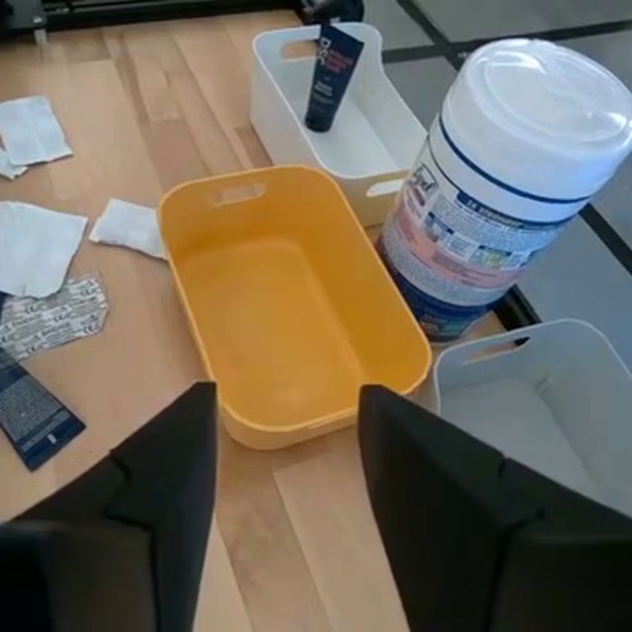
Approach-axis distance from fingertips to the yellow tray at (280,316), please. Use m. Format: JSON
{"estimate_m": 0.338}

